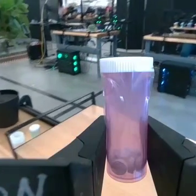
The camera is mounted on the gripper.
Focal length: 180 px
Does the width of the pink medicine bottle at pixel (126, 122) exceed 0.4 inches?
yes

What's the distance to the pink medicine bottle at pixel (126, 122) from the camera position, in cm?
8.5 centimetres

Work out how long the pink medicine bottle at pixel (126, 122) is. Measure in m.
0.062 metres

